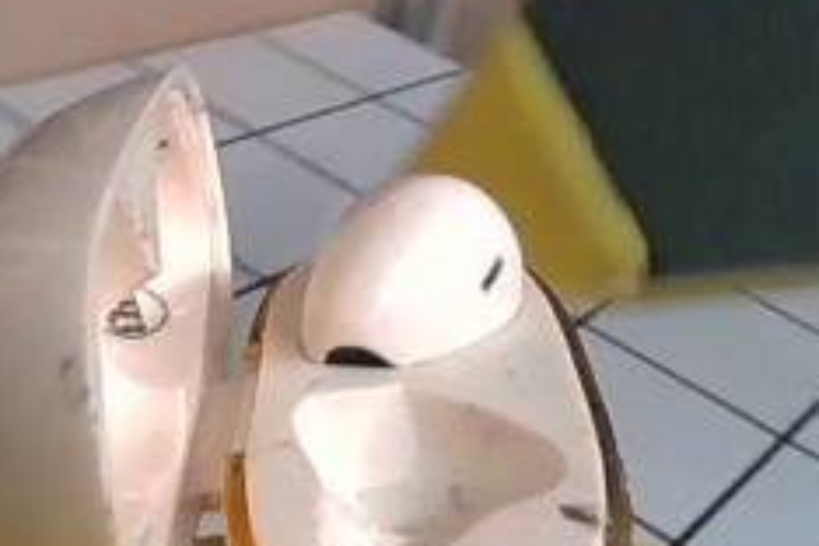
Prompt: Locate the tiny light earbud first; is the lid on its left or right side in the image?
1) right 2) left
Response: 2)

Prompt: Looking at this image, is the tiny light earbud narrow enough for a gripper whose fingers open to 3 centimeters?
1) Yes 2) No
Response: 1)

